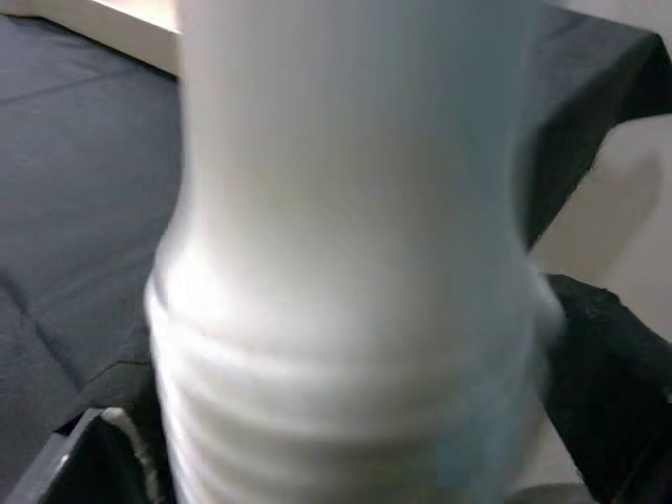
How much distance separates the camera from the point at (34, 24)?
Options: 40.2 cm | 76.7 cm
40.2 cm
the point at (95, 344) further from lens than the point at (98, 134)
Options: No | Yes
No
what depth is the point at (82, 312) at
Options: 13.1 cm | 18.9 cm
18.9 cm
